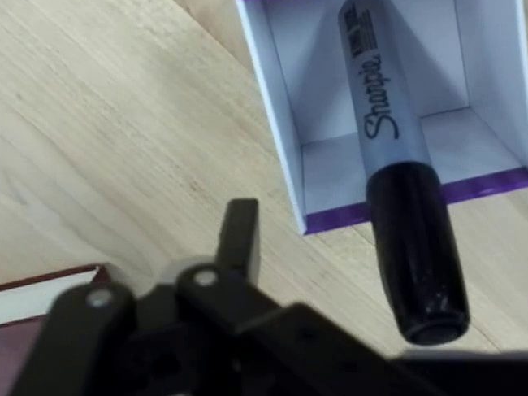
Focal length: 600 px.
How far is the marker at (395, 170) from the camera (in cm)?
17.3
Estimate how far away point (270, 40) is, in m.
0.236
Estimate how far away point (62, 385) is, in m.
0.086
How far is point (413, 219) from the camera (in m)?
0.166
